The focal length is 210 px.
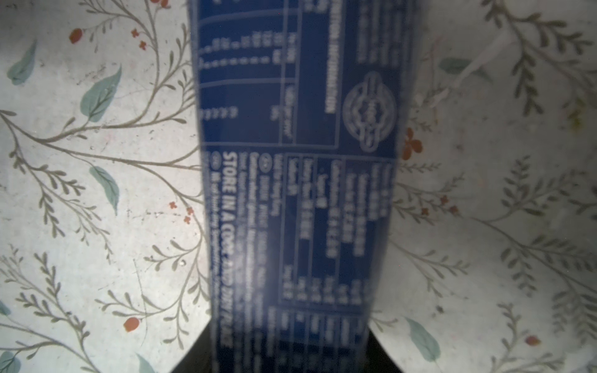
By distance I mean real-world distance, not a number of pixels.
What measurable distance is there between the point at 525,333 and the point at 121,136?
0.738 ft

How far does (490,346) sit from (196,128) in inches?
7.11

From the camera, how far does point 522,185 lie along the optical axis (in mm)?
97

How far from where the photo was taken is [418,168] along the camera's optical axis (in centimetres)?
10.0

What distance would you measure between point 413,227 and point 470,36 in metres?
0.084

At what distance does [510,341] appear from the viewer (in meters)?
0.104

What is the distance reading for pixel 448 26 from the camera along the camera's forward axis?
93 millimetres

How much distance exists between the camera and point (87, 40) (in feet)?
0.349

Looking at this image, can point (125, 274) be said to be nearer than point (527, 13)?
No

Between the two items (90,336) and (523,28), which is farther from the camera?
(90,336)

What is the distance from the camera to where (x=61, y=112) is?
111 mm

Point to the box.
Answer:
(297, 161)

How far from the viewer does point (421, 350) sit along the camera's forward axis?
10.8 cm

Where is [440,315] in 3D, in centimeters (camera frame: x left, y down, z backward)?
(-7.7, 6.2, -10.6)

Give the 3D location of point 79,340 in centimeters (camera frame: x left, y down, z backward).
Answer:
(12.5, 8.8, -12.5)

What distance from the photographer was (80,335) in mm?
125

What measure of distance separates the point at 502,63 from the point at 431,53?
0.102 ft

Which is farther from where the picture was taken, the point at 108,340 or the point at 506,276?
the point at 108,340
